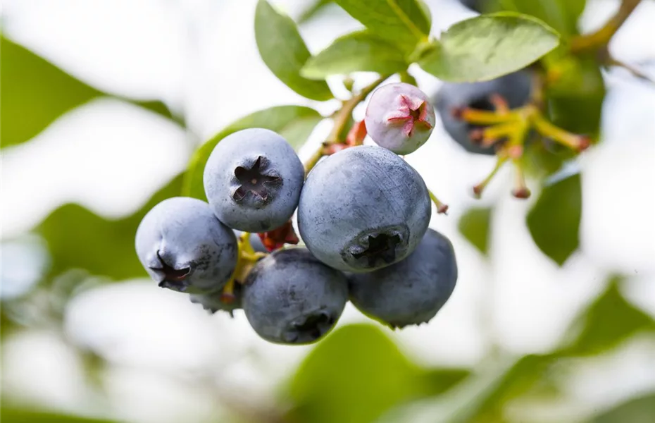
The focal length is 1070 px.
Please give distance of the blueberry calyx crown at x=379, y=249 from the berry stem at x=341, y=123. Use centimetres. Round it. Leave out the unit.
2

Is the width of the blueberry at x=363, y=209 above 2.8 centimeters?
No.

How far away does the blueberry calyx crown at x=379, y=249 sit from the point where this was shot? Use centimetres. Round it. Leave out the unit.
13

